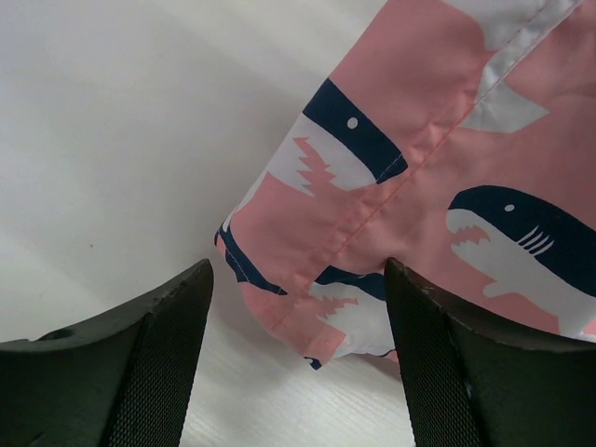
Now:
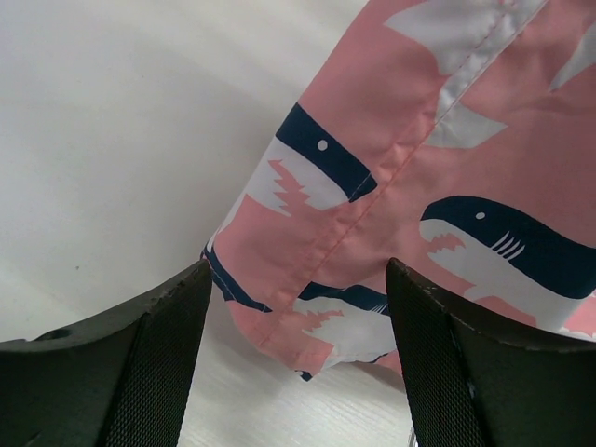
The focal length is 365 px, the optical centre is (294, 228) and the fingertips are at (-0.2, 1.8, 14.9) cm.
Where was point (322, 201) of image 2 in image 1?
[348, 181]
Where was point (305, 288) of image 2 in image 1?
[323, 272]
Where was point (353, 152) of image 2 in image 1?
[385, 131]
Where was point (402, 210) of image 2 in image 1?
[431, 197]
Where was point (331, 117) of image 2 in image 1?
[363, 93]
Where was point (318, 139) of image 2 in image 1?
[349, 116]
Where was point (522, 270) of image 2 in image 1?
[549, 267]
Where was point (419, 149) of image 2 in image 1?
[455, 131]
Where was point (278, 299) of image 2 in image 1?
[294, 282]
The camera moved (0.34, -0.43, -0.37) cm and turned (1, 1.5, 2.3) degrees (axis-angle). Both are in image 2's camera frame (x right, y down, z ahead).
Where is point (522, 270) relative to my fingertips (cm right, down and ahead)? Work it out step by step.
Match in image 1: (549, 267)
Lens distortion: small
Corrected for the turn = (549, 267) rotated by (-1, -1.5, -2.3) degrees = (537, 263)
Disparity in x = 537 - 522 = 15 px
Pixels from centre = 537 - 294 = 243 px
Depth = (focal length * move right - pixels from centre * move ahead) / disparity = (365 * 0.34 - 243 * (-0.37)) / 15 = (124.1 - (-89.91)) / 15 = 214.01 / 15 = 14.3 cm
Right of the camera: about 9.1 cm
Down from the camera: about 1.7 cm
From the fingertips = (right, down, depth) - fingertips = (9.1, 1.7, 14.3) - (-0.2, 1.8, 14.9) = (9.3, -0.1, -0.6) cm
Between the fingers? no
